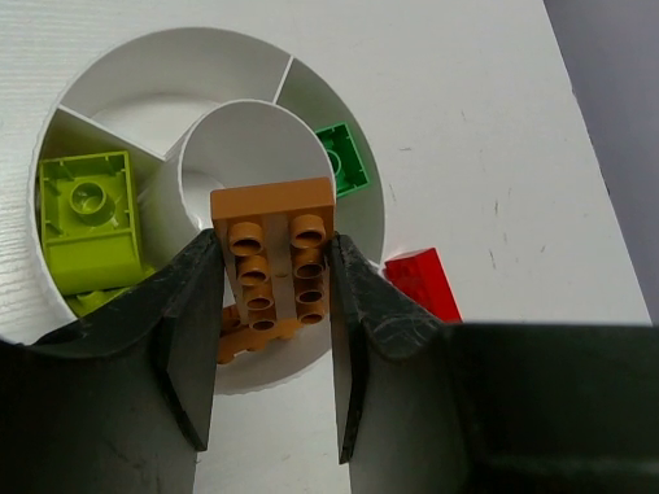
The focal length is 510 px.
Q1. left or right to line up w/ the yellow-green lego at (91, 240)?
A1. left

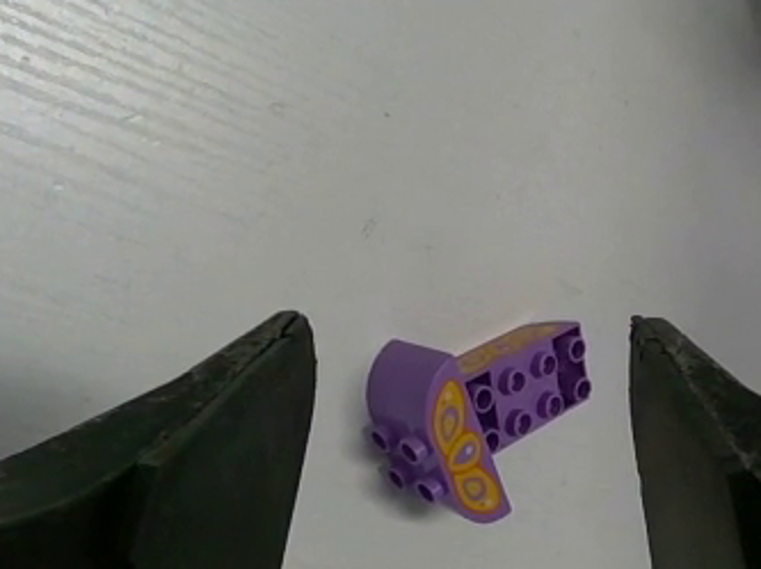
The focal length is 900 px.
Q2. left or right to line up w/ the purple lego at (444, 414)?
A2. left

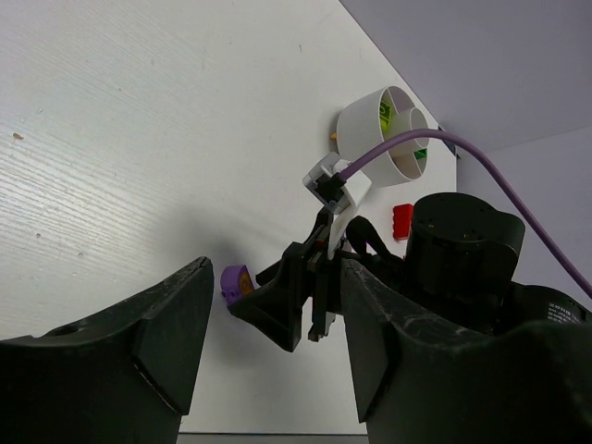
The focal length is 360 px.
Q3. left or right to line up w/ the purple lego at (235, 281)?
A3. left

